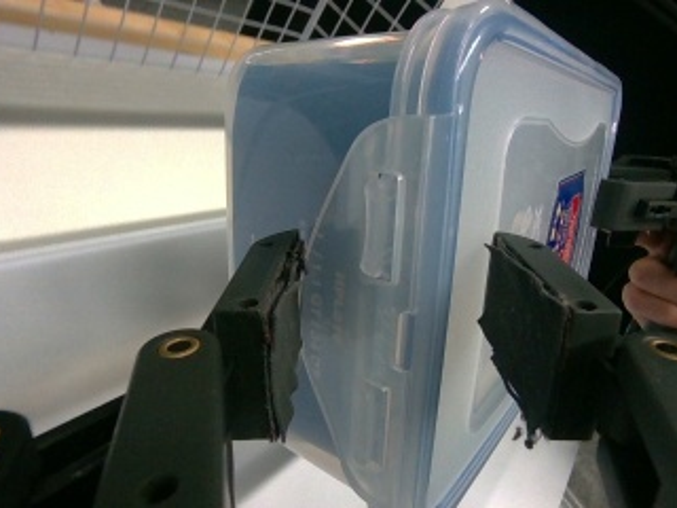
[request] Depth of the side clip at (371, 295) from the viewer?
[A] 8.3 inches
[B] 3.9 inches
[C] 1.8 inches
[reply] [B]
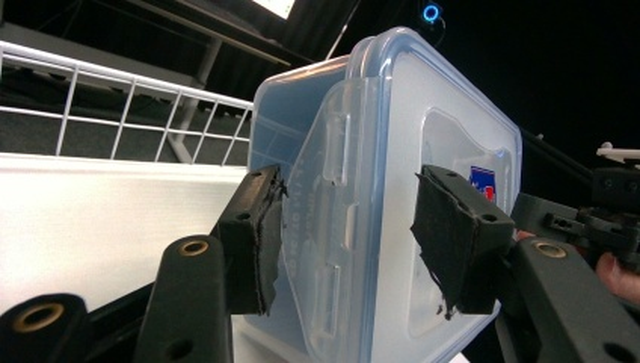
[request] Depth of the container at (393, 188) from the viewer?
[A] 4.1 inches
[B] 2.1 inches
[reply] [A]
